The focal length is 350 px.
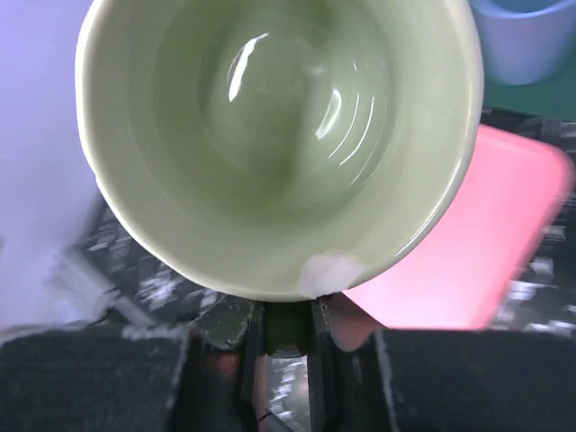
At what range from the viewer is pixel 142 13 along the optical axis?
81 mm

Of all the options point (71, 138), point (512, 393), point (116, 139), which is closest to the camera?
point (512, 393)

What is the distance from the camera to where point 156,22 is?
8.7 centimetres

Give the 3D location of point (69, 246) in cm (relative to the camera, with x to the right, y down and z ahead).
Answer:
(-45.3, 5.4, 71.3)

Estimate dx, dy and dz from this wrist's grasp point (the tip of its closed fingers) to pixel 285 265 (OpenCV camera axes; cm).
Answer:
(0.0, -0.6, -4.6)

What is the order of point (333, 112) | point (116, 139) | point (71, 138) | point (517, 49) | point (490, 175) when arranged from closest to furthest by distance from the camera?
point (116, 139) < point (333, 112) < point (517, 49) < point (490, 175) < point (71, 138)

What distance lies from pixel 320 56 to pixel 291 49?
1.2 cm

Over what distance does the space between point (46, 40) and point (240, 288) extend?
0.664 metres

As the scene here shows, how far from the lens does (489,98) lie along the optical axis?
36.5 cm

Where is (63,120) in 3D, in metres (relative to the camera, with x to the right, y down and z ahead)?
(-0.400, -0.175, 0.611)

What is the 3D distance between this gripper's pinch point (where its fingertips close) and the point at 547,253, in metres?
0.293

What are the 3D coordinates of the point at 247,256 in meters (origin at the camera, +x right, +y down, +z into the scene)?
(-0.013, 0.011, 0.104)

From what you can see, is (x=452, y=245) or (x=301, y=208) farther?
(x=452, y=245)

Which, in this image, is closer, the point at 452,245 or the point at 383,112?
the point at 383,112

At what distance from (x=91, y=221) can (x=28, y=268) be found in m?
0.143

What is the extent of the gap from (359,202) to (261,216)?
0.036m

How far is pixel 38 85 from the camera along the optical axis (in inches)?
22.25

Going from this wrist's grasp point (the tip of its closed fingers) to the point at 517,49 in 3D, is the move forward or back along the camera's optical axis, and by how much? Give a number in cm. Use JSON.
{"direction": "forward", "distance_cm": 14.4}

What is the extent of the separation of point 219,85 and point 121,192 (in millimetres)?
72

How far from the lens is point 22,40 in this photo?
530 mm

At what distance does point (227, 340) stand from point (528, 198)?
14.16 inches

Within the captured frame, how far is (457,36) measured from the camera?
7.3 centimetres

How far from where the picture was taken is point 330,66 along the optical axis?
0.136 meters

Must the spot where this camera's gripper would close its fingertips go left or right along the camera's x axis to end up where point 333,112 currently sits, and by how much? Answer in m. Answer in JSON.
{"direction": "right", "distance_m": 0.019}

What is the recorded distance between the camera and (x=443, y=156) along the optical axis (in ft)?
0.287

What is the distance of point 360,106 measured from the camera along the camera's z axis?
0.423 feet

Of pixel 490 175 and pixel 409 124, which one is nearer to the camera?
pixel 409 124
